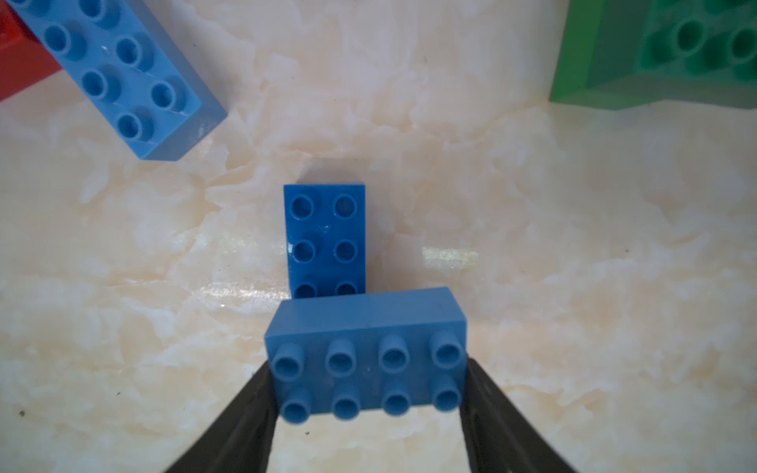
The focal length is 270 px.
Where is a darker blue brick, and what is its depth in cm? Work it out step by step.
Position in the image: (325, 239)
Edge pixels: (287, 242), (365, 237)
Span in pixels = sqrt((365 - 287)^2 + (242 - 237)^2) = 78 px
Physical span ≈ 3.0 cm
Distance from the camera = focal length * physical span / span in pixels = 270 * 3.0 / 78 = 10.4 cm
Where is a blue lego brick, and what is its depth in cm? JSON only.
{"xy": [366, 352], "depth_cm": 8.2}
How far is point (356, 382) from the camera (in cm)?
8.4
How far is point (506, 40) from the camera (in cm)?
11.3
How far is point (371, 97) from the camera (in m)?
0.115
